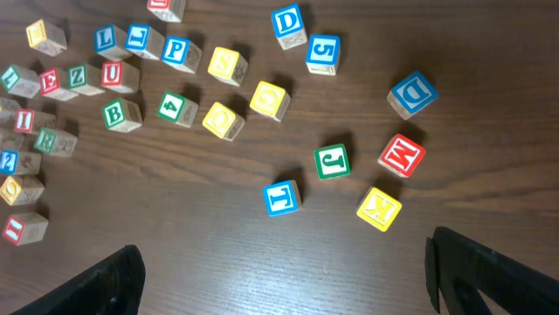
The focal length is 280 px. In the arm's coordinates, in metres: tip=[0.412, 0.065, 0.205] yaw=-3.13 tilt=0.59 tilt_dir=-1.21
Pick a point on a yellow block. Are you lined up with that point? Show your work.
Yellow block: pixel (379, 208)
Where the gripper would land: (323, 213)
Offset right in the image ~ 0.053 m
Offset up in the image ~ 0.008 m
Image right, in the arm's axes = (cos(yaw), sin(yaw)) = (cos(-3.13), sin(-3.13)) = (-1.000, -0.012)
Image up, in the arm's axes = (-sin(yaw), cos(yaw)) = (0.012, -1.000)
Move = offset right * image right + offset up * image up = 0.053 * (-1.000, -0.012) + 0.008 * (0.012, -1.000) = (-0.053, -0.009) m
Goal = tip + move = (0.412, 0.065) + (-0.053, -0.009) = (0.359, 0.056) m
Length of the move = sqrt((-0.053)**2 + (-0.009)**2) = 0.054 m
Lined up (within 0.02 m)? 0.054 >= 0.02, so no
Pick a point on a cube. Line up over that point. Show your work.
Cube: pixel (323, 52)
Where the gripper would land: (323, 213)
Offset right in the image ~ 0.006 m
Offset up in the image ~ 0.160 m
Image right, in the arm's axes = (cos(yaw), sin(yaw)) = (cos(-3.13), sin(-3.13)) = (-1.000, -0.012)
Image up, in the arm's axes = (-sin(yaw), cos(yaw)) = (0.012, -1.000)
Move = offset right * image right + offset up * image up = 0.006 * (-1.000, -0.012) + 0.160 * (0.012, -1.000) = (-0.004, -0.160) m
Goal = tip + move = (0.412, 0.065) + (-0.004, -0.160) = (0.408, -0.095) m
Length of the move = sqrt((-0.004)**2 + (-0.160)**2) = 0.160 m
Lined up before the move (within 0.02 m)? 0.160 >= 0.02, so no
